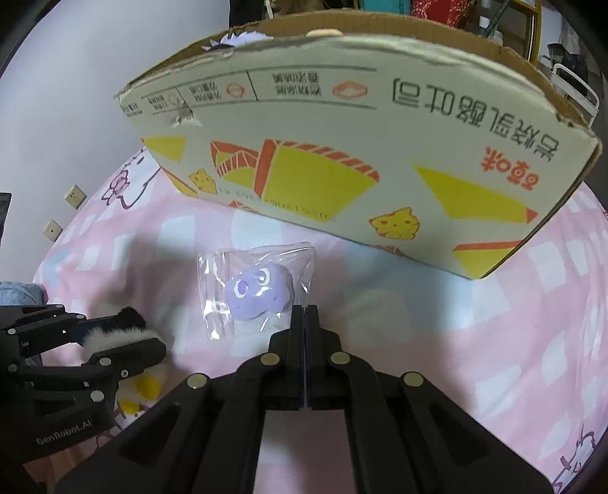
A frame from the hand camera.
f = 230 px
distance camera point (248, 348)
=> 122 mm
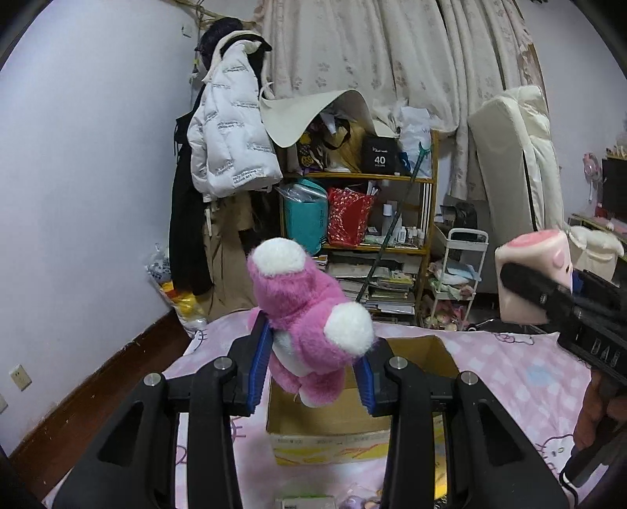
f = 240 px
distance camera point (197, 80)
=> 1035 mm
